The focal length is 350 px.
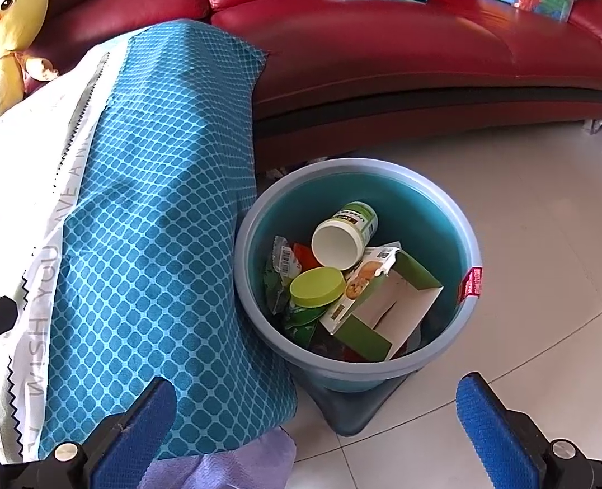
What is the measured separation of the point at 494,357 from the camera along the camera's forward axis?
0.640 metres

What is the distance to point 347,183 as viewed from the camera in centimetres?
38.6

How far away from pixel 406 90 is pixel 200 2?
74.0 centimetres

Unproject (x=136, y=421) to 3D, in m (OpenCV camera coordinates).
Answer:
(-0.046, 0.047, 0.077)

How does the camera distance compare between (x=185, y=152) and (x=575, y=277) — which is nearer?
(x=185, y=152)

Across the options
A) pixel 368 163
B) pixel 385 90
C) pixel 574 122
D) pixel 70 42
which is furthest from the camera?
pixel 574 122

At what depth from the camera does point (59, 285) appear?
0.237 m

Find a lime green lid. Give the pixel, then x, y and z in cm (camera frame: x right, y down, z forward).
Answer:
[318, 287], at (1.6, 4.2, 33.1)

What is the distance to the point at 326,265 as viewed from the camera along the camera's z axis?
36.0 cm

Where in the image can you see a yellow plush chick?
(0, 40)

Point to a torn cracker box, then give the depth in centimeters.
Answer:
(386,303), 30.6 centimeters

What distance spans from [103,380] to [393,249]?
0.836 ft

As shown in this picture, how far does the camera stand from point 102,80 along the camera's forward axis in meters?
0.453

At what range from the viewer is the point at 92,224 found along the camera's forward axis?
272mm

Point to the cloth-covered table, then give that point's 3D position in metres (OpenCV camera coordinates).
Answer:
(143, 236), at (-0.121, -0.009, 0.246)

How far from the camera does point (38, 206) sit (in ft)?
1.014

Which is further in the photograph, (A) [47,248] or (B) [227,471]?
(A) [47,248]

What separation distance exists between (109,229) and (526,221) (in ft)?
3.267

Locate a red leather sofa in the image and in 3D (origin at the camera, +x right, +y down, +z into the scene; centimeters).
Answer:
[434,34], at (30.7, -51.3, 66.8)

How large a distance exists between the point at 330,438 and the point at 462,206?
0.691 metres

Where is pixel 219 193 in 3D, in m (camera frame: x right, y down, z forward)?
(-0.072, -0.045, 0.296)

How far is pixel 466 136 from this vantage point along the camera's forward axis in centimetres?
104.2

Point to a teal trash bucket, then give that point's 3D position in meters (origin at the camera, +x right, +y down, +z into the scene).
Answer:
(440, 348), at (0.111, 0.081, 0.249)
